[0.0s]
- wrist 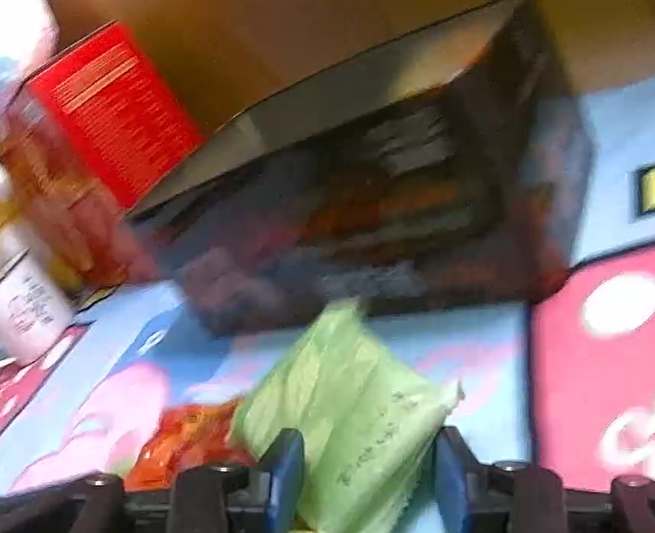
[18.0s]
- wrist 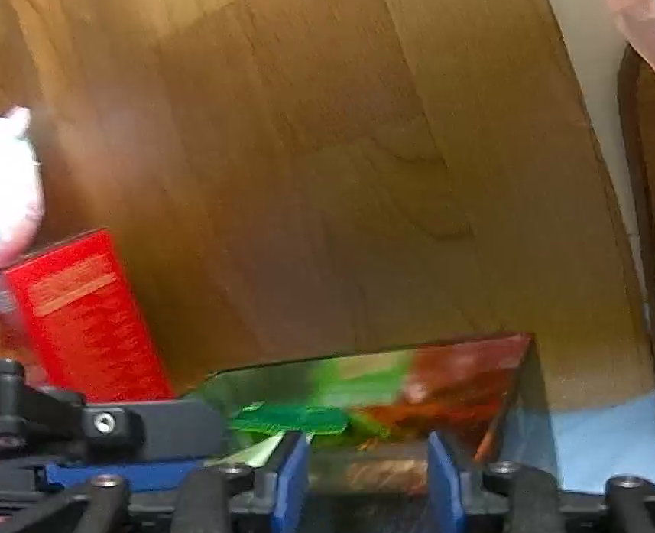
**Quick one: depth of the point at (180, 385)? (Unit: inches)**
18.7 inches

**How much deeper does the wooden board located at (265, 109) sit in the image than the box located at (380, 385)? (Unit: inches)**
3.1 inches

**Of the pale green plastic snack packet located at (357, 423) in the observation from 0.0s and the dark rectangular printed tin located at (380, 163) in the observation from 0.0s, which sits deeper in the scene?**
the dark rectangular printed tin

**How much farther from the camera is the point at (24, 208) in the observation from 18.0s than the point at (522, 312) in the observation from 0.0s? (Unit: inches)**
9.5 inches

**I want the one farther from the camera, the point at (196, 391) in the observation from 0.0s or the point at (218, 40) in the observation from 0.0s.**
the point at (218, 40) in the observation from 0.0s

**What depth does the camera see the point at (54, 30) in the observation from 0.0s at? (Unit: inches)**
17.4 inches

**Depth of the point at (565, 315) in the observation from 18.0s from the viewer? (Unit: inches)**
13.1 inches

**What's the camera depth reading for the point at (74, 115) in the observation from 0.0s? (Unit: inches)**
14.8 inches

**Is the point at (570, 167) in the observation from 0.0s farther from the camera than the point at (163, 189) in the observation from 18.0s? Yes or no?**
no

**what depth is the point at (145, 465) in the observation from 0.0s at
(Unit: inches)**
8.8 inches

